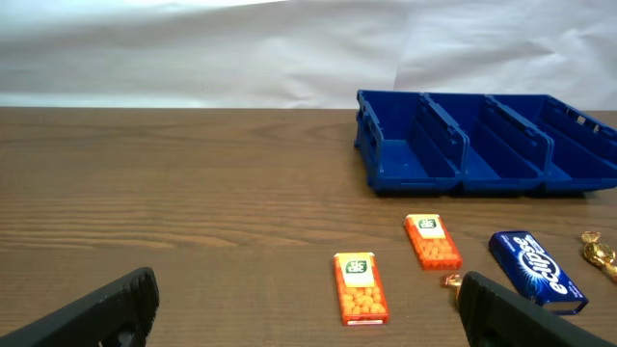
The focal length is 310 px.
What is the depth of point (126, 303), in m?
0.09
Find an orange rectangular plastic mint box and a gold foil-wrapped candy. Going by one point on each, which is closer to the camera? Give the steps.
Orange rectangular plastic mint box: pixel (359, 280), depth ~ 27.1 cm
Gold foil-wrapped candy: pixel (599, 253), depth ~ 30.6 cm
Depths: 27.1 < 30.6
Closer: orange rectangular plastic mint box
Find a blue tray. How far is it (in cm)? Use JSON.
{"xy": [468, 143], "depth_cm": 35.2}
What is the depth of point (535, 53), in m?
0.56
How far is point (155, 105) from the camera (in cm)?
60.8
